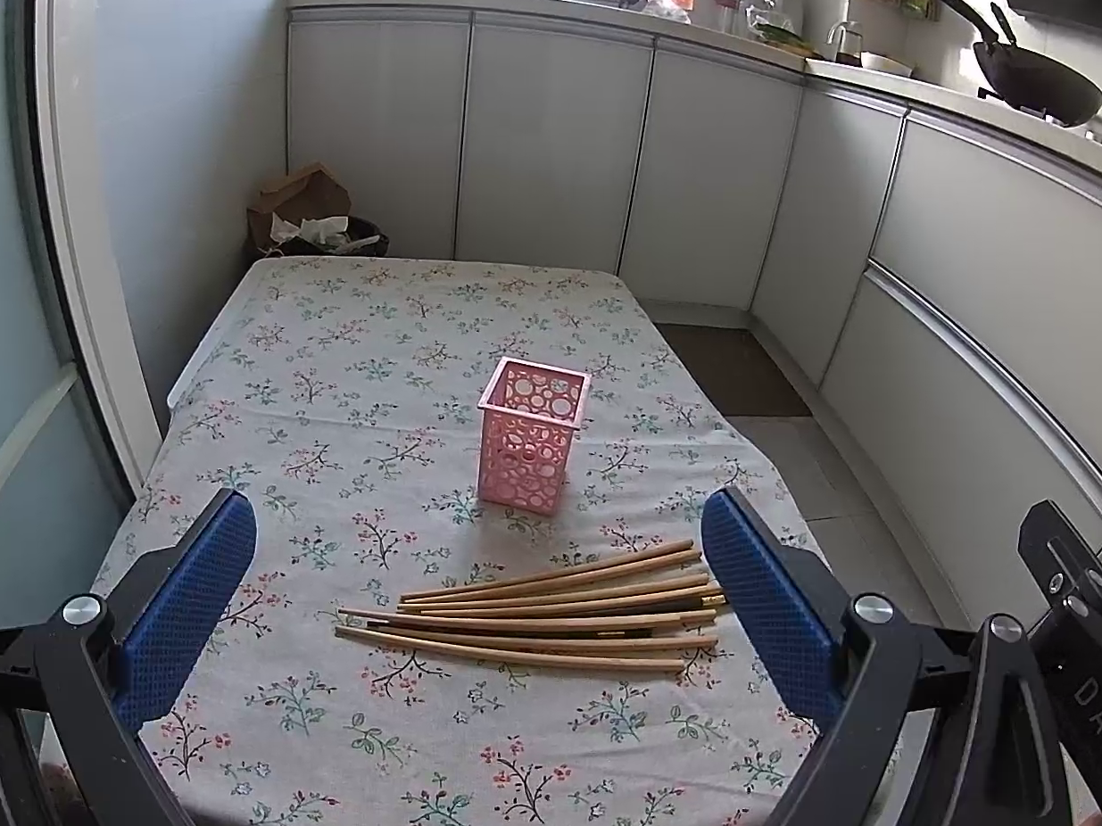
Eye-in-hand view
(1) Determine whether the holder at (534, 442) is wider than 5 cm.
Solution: Yes
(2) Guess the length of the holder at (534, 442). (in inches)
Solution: 4.6 in
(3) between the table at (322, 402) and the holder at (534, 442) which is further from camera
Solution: The table
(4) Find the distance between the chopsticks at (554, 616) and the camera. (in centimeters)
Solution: 34.2 cm
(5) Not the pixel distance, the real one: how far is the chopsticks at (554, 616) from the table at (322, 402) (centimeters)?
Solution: 30.2 cm
